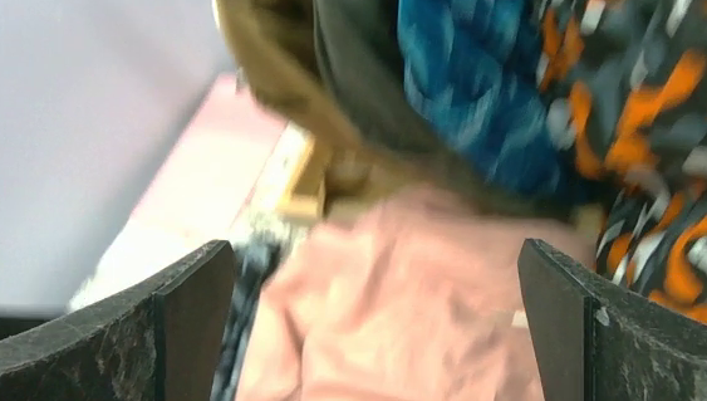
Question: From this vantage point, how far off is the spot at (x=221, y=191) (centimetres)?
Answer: 82.4

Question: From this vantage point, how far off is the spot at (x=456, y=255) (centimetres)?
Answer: 46.0

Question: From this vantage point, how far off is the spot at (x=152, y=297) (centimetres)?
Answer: 10.4

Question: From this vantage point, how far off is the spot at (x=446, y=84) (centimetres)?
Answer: 30.5

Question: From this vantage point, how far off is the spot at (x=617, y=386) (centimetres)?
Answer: 8.1

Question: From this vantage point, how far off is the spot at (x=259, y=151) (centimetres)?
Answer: 83.7

